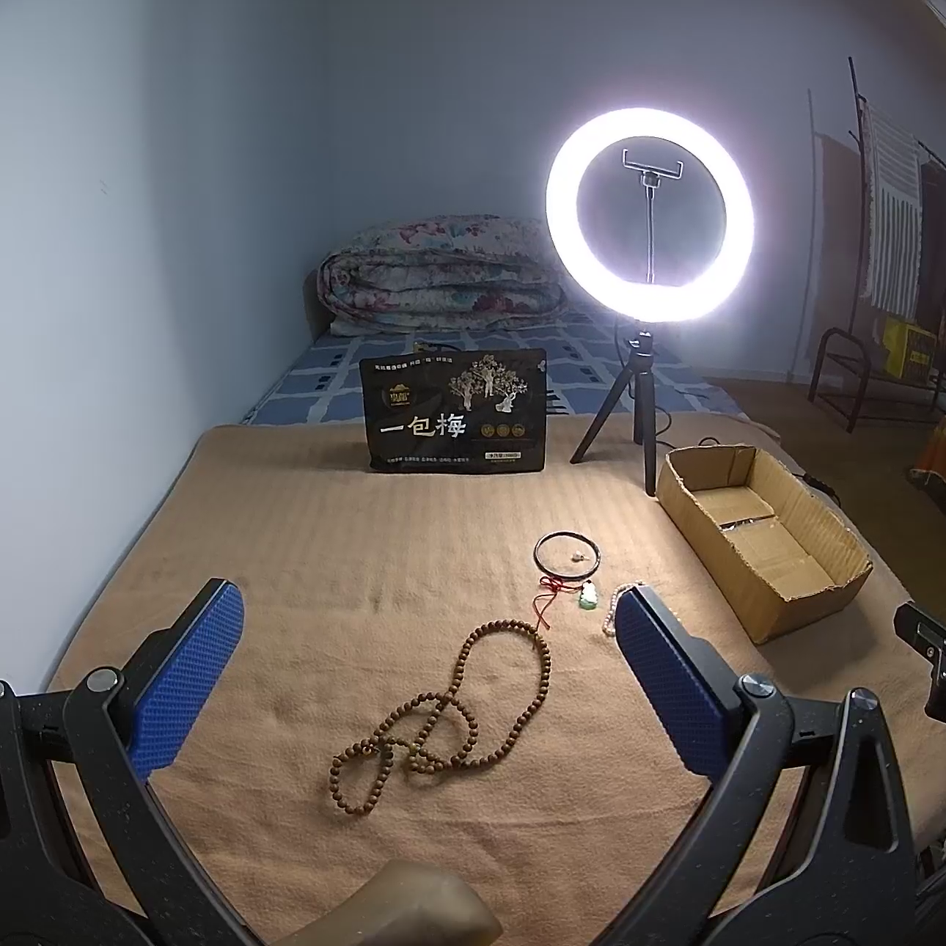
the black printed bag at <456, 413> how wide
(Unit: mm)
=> roughly 159 mm
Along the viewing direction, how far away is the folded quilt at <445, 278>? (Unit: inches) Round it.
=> Close to 47 in.
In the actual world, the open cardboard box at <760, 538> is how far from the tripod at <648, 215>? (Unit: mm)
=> approx 399 mm
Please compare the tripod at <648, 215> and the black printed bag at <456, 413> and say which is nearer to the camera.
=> The nearer one is the tripod.
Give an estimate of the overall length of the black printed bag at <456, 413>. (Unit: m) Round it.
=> About 0.24 m.
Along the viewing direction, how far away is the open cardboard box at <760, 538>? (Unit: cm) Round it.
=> 42 cm, roughly.
